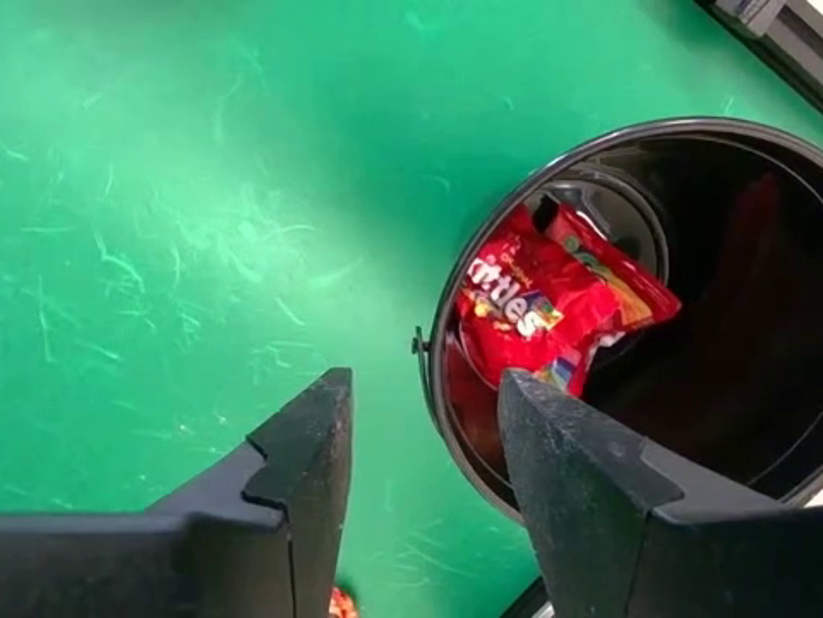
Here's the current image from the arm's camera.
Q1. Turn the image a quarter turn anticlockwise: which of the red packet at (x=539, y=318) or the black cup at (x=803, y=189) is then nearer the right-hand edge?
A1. The red packet.

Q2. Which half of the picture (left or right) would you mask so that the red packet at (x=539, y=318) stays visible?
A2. Left.

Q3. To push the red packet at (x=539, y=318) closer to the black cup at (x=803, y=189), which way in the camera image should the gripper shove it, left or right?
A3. Right.

